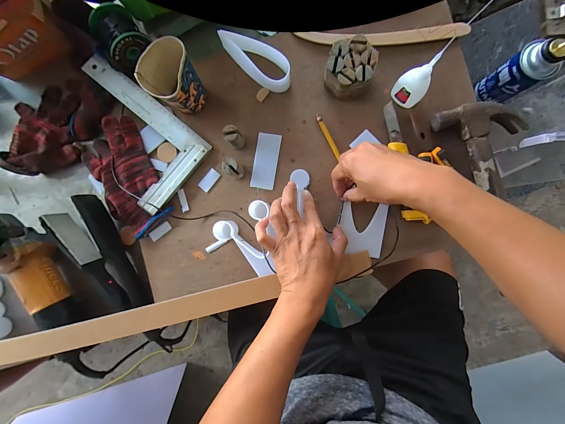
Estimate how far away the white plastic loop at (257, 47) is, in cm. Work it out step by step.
Endpoints: (218, 30), (287, 89)
Actual size ≈ 14.9 cm
Size in the image = √((287 − 218)² + (89 − 30)²) = 91 px
Focal length ≈ 250 px
Depth = focal length × actual size ÷ size in the image = 250 × 14.9 ÷ 91 = 40.9 cm
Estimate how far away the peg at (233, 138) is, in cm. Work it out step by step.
Endpoints: (225, 126), (242, 149)
Actual size ≈ 4.5 cm
Size in the image = √((242 − 225)² + (149 − 126)²) = 29 px
Depth = focal length × actual size ÷ size in the image = 250 × 4.5 ÷ 29 = 38.8 cm
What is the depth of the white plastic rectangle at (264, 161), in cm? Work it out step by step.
Endpoints: (270, 133), (261, 188)
Actual size ≈ 9.4 cm
Size in the image = √((270 − 261)² + (188 − 133)²) = 56 px
Depth = focal length × actual size ÷ size in the image = 250 × 9.4 ÷ 56 = 42.0 cm
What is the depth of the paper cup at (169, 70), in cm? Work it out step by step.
Endpoints: (156, 38), (191, 114)
Actual size ≈ 12.8 cm
Size in the image = √((191 − 156)² + (114 − 38)²) = 84 px
Depth = focal length × actual size ÷ size in the image = 250 × 12.8 ÷ 84 = 38.1 cm
